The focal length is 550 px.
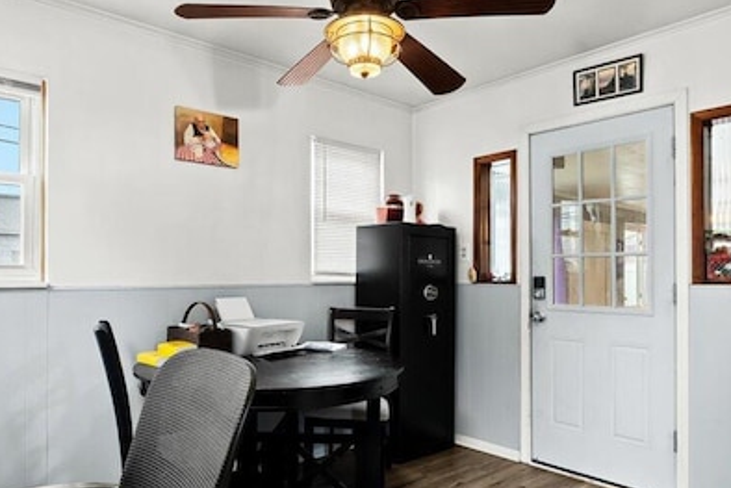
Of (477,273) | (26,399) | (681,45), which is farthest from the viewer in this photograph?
(477,273)

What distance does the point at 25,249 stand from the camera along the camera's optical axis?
264cm

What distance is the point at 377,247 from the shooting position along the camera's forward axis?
12.3 ft

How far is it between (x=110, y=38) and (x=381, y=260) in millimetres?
2025

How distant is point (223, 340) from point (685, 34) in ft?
9.47

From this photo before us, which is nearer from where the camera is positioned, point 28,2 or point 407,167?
point 28,2

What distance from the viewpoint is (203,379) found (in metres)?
1.22

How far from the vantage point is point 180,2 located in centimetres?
279

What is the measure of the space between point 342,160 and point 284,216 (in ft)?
2.17

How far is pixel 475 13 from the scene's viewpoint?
2.00 m

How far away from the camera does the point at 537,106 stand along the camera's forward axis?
3.65m

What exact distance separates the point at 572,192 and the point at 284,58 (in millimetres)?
1975

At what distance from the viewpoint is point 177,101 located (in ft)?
10.3

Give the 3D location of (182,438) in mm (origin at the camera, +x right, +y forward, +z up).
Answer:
(-400, 1185, -427)

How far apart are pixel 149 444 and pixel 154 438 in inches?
1.0

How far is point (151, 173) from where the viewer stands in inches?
118

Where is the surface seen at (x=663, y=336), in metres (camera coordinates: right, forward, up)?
(1.62, 3.00, -0.51)

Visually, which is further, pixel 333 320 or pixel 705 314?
pixel 333 320

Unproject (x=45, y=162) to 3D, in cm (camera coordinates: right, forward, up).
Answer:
(-155, 267, 39)

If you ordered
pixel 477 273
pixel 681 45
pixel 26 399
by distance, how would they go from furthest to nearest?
pixel 477 273 → pixel 681 45 → pixel 26 399

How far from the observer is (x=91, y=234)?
2786 millimetres

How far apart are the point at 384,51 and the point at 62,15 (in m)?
1.77
